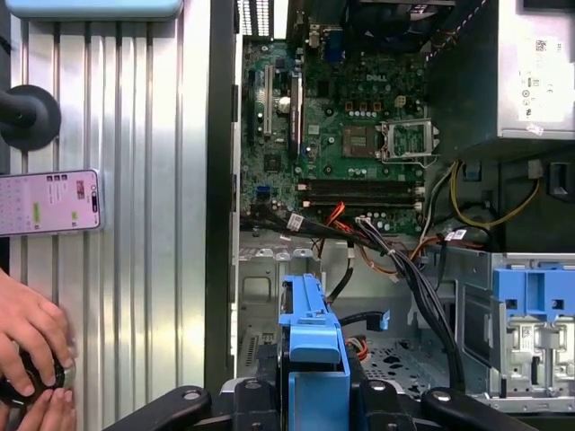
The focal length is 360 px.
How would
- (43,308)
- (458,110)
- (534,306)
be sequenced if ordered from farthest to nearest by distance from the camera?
(43,308) → (458,110) → (534,306)

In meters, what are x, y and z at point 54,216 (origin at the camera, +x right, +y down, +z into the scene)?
(-0.294, -0.003, 0.448)

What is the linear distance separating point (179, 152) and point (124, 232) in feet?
0.412

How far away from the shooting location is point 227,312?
0.296 meters

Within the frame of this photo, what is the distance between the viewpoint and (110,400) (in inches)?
18.04

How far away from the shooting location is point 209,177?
0.958ft

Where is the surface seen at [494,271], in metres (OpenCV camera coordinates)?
(0.185, 0.046, 0.313)

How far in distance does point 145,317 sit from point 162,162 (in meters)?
0.202

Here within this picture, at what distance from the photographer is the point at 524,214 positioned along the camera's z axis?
42.0 centimetres

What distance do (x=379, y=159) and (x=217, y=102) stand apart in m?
0.243

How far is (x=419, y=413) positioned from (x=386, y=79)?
435mm

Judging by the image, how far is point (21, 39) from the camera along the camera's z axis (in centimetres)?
46.1

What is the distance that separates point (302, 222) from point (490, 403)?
23.9 cm

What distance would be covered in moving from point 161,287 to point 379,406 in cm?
41.2

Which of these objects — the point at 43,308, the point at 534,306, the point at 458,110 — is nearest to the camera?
the point at 534,306

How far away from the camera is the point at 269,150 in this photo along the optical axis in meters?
0.453

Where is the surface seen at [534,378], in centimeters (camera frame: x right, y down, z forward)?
(22.5, 14.5, 32.0)

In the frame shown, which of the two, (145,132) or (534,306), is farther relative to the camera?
(145,132)

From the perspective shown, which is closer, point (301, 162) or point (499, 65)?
point (499, 65)

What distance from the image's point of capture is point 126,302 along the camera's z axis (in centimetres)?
45.9

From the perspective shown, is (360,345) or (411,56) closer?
(360,345)

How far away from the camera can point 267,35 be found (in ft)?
1.456

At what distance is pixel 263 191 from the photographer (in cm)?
44.8
